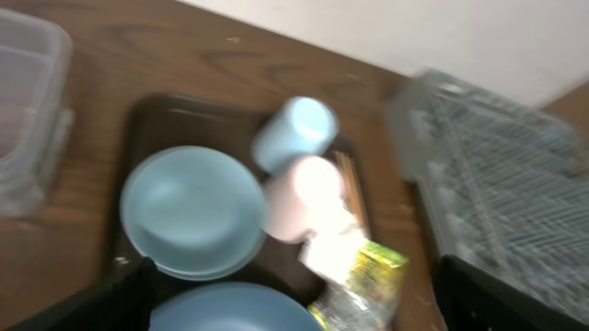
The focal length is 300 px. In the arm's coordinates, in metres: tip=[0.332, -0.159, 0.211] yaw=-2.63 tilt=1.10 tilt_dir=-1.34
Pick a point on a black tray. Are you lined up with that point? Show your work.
Black tray: pixel (175, 120)
Spot straight below the gripper: (184, 320)
Offset right in the picture ≈ -0.045 m
Offset up in the picture ≈ 0.205 m
Picture right, in the arm's axes = (cos(yaw), sin(yaw)) = (cos(-2.63), sin(-2.63)) = (-0.872, -0.490)
Picture up, in the arm's axes = (-sin(yaw), cos(yaw)) = (0.490, -0.872)
Move = offset right * picture right + offset up * picture up = -0.045 * (-0.872, -0.490) + 0.205 * (0.490, -0.872) = (0.140, -0.157) m
Target = tip + move = (0.332, -0.159) + (0.140, -0.157) = (0.472, -0.316) m
Length of the move = sqrt(0.140^2 + (-0.157)^2) = 0.210 m
Lined up (within 0.02 m)? 0.210 >= 0.02, so no
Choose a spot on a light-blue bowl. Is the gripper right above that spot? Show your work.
Light-blue bowl: pixel (193, 211)
Spot straight below the gripper: (184, 320)
Offset right in the picture ≈ -0.006 m, after correcting for the viewing angle (in raw pixels, the point is right of the landing spot)
Offset up in the picture ≈ 0.100 m
Picture right, in the arm's axes = (cos(yaw), sin(yaw)) = (cos(-2.63), sin(-2.63)) = (-0.872, -0.490)
Picture up, in the arm's axes = (-sin(yaw), cos(yaw)) = (0.490, -0.872)
Move = offset right * picture right + offset up * picture up = -0.006 * (-0.872, -0.490) + 0.100 * (0.490, -0.872) = (0.054, -0.084) m
Target = tip + move = (0.332, -0.159) + (0.054, -0.084) = (0.386, -0.243) m
Length of the move = sqrt(0.054^2 + (-0.084)^2) = 0.100 m
Lined up (within 0.02 m)? 0.100 >= 0.02, so no
